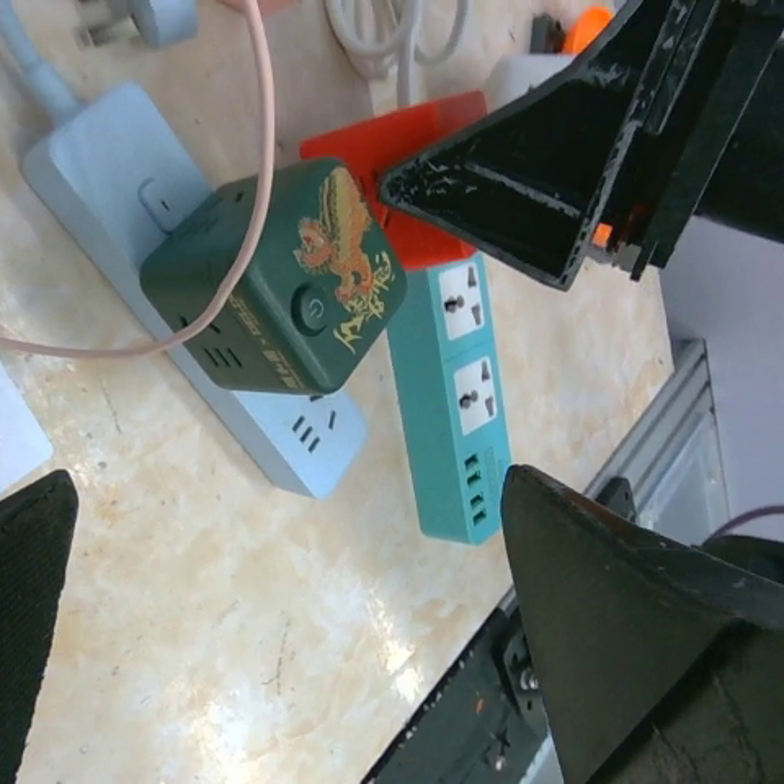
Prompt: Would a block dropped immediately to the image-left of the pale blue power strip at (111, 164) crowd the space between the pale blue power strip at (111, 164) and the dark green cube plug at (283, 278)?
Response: no

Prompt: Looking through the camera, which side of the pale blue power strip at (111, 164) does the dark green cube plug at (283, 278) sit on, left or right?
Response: right

